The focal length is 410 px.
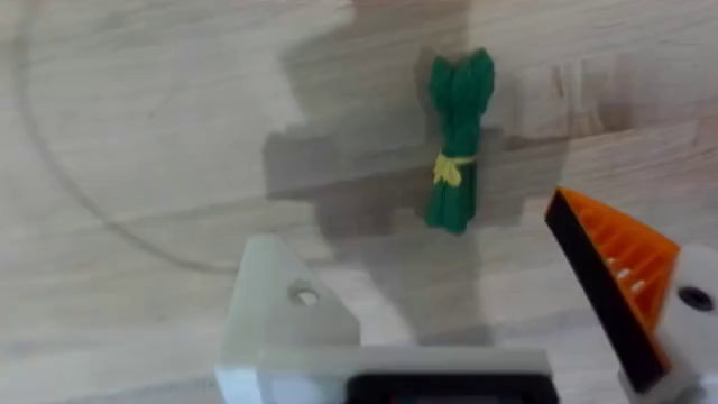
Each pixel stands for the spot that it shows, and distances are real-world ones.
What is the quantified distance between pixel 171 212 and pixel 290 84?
4.14 inches

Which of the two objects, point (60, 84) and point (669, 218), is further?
point (669, 218)

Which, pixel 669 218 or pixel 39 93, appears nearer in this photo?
pixel 39 93

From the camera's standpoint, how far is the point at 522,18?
214mm

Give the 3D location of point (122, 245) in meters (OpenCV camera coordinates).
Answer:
(-0.143, 0.024, 0.251)

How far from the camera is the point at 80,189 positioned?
0.236m

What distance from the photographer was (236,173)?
0.238m

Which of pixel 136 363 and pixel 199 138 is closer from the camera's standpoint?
pixel 199 138

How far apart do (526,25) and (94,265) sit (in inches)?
11.37

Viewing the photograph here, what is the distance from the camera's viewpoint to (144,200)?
24.1cm

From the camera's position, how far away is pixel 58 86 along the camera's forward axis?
0.701ft

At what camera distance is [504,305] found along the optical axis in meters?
0.290

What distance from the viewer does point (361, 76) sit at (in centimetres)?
22.1

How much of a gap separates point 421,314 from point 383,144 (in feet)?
0.416

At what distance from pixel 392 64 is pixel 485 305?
177 mm

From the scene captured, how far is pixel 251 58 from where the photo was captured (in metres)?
0.214

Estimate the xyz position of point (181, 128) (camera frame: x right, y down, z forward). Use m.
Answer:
(-0.096, -0.043, 0.226)
